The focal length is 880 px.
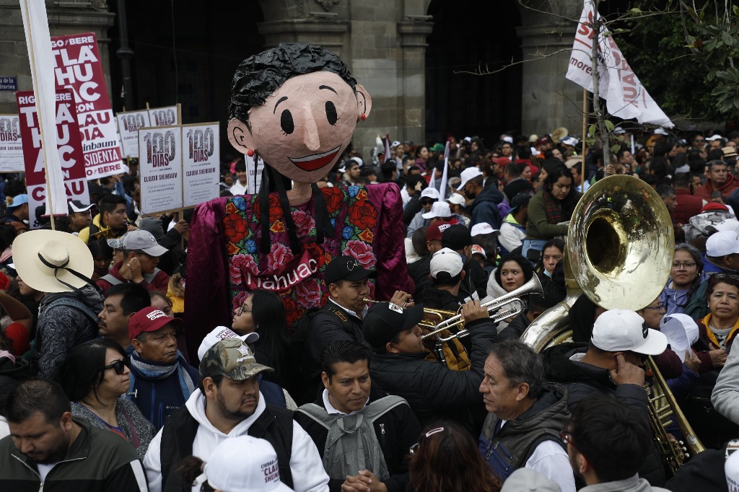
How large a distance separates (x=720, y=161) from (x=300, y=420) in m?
7.38

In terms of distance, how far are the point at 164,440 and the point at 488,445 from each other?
1.30 m

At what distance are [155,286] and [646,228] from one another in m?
3.36

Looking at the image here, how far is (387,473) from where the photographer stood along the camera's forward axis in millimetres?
3664

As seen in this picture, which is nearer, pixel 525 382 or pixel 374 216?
pixel 525 382

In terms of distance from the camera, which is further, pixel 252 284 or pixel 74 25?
pixel 74 25

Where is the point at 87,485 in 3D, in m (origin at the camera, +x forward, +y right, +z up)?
(3.20, -1.03, -0.88)

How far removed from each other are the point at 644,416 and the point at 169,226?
6.26 metres

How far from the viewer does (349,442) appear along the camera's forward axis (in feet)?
12.0

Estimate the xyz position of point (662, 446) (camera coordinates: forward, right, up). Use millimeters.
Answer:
(3939, 1319, -904)

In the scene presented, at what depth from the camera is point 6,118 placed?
963cm

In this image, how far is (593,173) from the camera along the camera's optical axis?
492 inches

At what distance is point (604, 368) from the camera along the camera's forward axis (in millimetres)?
3734

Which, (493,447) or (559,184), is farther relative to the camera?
(559,184)

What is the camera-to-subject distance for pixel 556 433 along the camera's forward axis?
131 inches

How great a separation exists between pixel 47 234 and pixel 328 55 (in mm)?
1927

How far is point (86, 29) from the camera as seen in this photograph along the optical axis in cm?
1496

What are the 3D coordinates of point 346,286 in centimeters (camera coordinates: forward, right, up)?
(470, -13, -22)

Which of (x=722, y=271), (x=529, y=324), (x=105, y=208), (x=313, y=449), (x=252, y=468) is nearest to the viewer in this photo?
(x=252, y=468)

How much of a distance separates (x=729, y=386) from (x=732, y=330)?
1.27 meters

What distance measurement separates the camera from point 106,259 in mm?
6457

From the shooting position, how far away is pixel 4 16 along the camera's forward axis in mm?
14500

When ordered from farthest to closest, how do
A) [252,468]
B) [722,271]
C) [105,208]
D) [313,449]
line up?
[105,208]
[722,271]
[313,449]
[252,468]
